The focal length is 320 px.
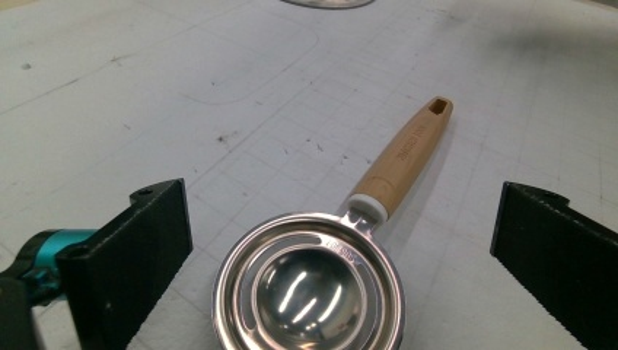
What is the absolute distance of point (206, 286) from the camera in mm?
132

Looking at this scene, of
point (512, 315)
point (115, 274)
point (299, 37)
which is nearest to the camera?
point (115, 274)

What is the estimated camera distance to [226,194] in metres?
0.163

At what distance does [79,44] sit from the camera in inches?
9.42

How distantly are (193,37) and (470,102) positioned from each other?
22.9 centimetres

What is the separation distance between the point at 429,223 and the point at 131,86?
20.7cm

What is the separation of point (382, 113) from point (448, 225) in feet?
0.304

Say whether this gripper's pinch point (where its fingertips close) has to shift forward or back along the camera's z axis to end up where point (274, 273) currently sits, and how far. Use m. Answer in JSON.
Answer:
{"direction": "forward", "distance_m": 0.019}

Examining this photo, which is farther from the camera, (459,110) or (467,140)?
(459,110)

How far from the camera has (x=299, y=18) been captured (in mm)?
307

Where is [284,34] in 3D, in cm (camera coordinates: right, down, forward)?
(-2.2, -12.6, 28.2)

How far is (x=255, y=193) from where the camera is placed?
16.5cm

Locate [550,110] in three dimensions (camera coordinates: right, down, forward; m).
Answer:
(0.190, -0.051, 0.247)

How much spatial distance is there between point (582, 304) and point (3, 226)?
207mm

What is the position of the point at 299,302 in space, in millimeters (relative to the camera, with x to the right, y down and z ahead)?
(-4, 52, 129)

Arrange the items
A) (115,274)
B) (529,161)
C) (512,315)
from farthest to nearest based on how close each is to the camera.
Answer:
(529,161), (512,315), (115,274)

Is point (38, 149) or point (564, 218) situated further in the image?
point (38, 149)

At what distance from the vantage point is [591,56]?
319mm

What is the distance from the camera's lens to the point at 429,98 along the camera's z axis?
239mm

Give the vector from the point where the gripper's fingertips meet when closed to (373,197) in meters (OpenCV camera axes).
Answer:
(0.020, 0.003, 0.032)

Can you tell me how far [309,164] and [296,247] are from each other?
0.059m

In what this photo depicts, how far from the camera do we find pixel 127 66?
8.94 inches

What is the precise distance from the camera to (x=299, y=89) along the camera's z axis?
230 millimetres

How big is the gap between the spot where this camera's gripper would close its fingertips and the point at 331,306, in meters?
0.050

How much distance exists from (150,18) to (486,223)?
30.6 cm

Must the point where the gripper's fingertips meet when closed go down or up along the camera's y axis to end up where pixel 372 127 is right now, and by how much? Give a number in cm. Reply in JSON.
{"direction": "up", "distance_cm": 3.9}

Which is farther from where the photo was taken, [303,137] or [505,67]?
[505,67]
